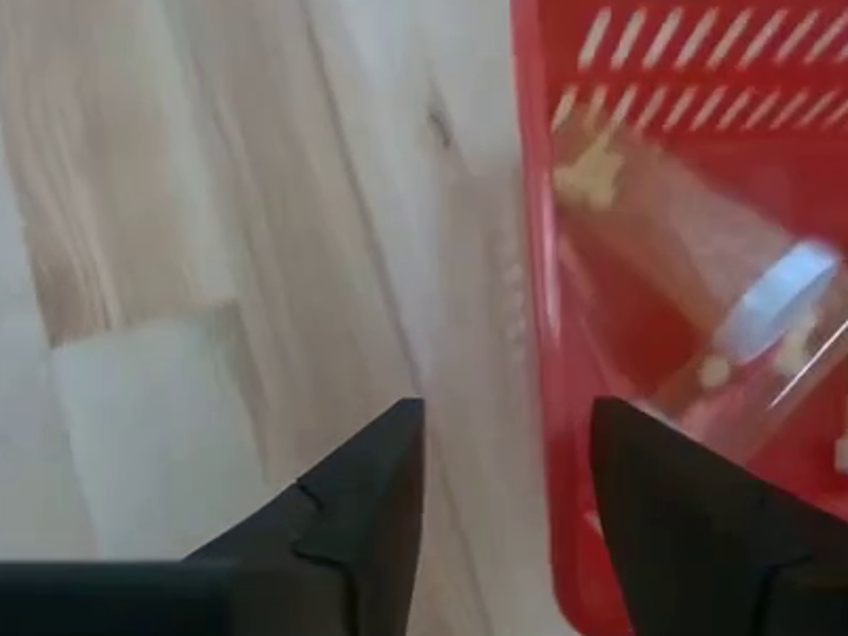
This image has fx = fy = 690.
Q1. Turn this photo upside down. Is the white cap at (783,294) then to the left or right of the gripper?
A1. left

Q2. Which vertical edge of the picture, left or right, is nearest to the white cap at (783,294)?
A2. right

